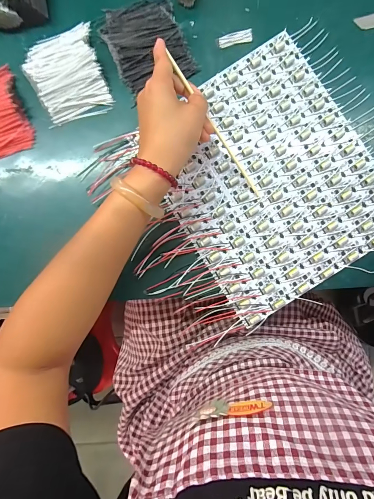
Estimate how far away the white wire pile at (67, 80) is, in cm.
36.2
